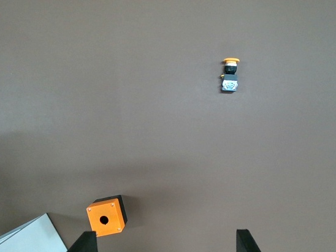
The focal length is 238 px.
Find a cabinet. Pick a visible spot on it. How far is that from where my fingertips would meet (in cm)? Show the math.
Where the fingertips would meet: at (166, 234), depth ≈ 16.4 cm
Cabinet: at (107, 215), depth ≈ 57.2 cm
Forward = object depth - fingertip depth = 57.2 - 16.4 = 40.8 cm
Right of the fingertips ≈ -17.0 cm
Down from the fingertips ≈ 10.3 cm
Straight-line distance = sqrt(forward^2 + right^2 + down^2) = sqrt(40.8^2 + (-17.0)^2 + 10.3^2) = 45.4 cm
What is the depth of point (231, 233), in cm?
64.2
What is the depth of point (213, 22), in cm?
57.9
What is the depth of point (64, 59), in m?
0.593
